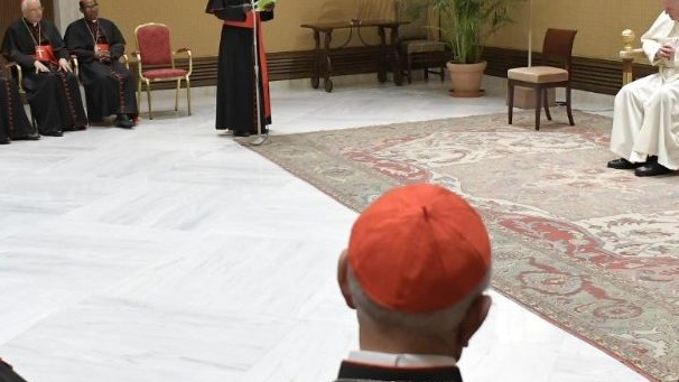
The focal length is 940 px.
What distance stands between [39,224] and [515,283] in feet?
9.71

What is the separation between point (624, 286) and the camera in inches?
180

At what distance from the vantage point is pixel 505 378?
12.0ft

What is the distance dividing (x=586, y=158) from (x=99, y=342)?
4.64 meters

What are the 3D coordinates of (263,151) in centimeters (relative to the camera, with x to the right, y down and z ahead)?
(-65, -34, 796)

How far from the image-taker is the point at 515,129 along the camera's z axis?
8815 mm

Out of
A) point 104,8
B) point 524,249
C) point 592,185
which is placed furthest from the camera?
point 104,8

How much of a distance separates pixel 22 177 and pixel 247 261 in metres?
2.92

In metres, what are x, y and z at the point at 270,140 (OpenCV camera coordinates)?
(-0.63, -0.46, 8.47)

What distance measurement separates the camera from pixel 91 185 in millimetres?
6825

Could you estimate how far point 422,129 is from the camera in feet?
29.0

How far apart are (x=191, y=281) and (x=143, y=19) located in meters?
6.74

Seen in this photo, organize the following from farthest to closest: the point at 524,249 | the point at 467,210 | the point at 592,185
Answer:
the point at 592,185 → the point at 524,249 → the point at 467,210

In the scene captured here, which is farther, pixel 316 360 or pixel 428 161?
pixel 428 161

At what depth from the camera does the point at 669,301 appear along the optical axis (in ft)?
14.4

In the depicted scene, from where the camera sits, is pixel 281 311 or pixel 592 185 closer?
pixel 281 311

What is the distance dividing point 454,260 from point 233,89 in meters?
7.59

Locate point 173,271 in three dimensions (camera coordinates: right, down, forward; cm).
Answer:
(-87, 41, 489)

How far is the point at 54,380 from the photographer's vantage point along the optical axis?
12.0ft

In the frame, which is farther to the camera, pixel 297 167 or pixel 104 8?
pixel 104 8

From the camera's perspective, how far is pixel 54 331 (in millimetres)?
4125

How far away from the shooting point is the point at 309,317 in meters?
4.26

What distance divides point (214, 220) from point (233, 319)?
170 centimetres
